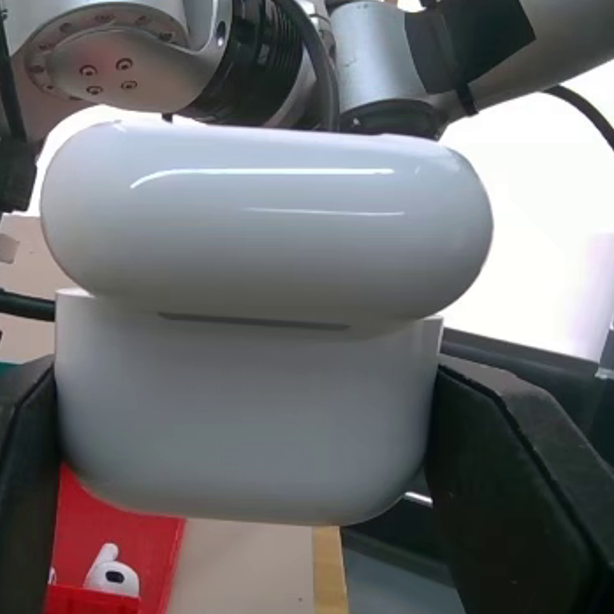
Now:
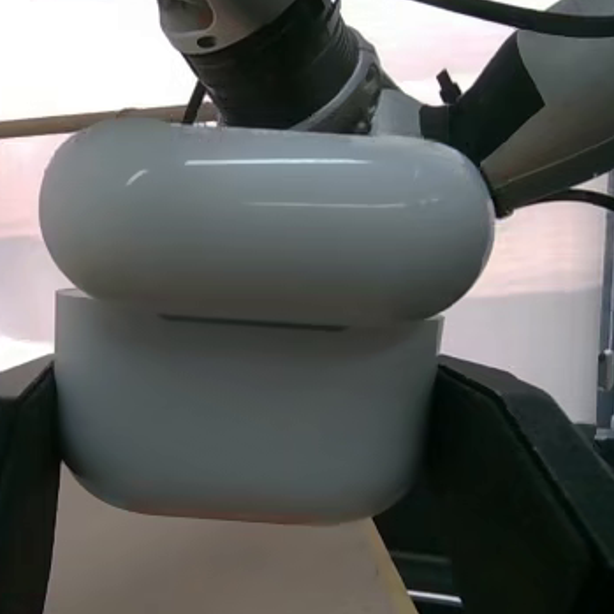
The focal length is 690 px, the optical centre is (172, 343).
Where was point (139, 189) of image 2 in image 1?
moved
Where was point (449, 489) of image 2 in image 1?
on the gripper
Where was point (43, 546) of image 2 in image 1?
on the gripper
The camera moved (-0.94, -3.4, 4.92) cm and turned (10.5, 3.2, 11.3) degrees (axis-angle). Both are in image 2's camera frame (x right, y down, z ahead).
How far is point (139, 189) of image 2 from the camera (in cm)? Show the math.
In image 1: it moved, so can't triangulate
Depth by eye ~ 7.3 cm
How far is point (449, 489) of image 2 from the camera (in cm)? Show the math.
In image 1: it moves with the camera, so can't triangulate
Depth by eye ~ 8.6 cm
